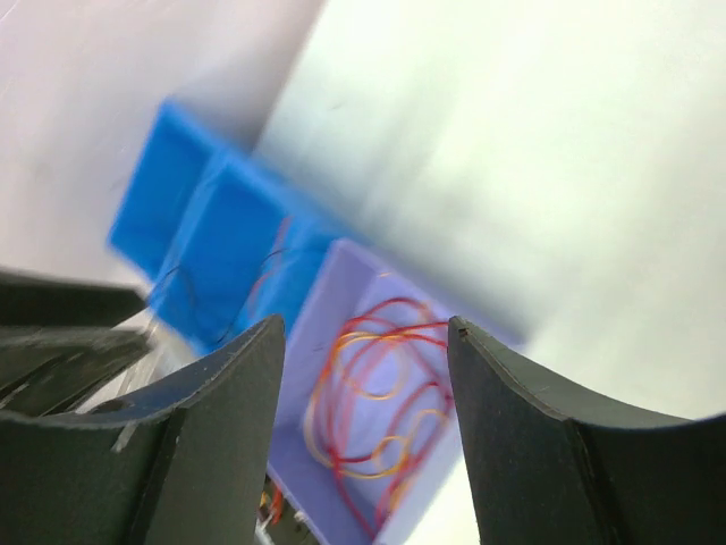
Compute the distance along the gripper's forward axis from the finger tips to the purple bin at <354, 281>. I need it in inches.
7.3
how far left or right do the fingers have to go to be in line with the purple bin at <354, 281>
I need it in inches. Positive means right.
-0.5
